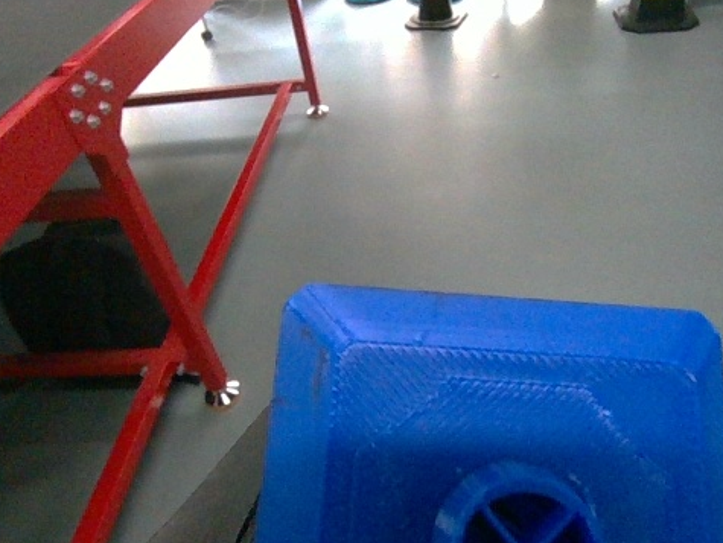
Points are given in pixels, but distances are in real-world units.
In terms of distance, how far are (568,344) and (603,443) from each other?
0.41 inches

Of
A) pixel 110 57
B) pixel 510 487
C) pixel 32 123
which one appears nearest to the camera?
pixel 510 487

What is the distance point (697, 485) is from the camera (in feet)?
0.194

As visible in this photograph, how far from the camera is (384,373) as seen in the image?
0.205ft

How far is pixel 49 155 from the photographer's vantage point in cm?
85.1

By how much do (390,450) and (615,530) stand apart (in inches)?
0.94

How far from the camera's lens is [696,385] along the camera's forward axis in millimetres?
60

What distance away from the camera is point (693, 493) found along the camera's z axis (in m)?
0.059

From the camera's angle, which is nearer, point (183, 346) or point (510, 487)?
point (510, 487)

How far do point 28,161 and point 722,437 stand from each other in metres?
0.894

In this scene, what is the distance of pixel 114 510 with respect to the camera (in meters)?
1.124

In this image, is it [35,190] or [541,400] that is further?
[35,190]

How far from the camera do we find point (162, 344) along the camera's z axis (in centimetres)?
141.9

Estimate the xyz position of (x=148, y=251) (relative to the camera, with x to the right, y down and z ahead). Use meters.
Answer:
(-0.381, -0.037, 1.125)

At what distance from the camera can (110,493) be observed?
1.124 metres

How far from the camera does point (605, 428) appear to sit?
0.198 feet

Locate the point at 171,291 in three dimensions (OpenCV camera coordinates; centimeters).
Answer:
(-36.1, 3.7, 119.7)

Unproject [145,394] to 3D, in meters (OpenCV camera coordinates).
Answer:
(-0.438, 0.250, 1.286)

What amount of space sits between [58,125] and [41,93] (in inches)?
1.81

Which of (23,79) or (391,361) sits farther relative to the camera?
(23,79)

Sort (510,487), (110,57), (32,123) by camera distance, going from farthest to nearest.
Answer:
(110,57) → (32,123) → (510,487)

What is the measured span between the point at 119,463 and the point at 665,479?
4.105 feet
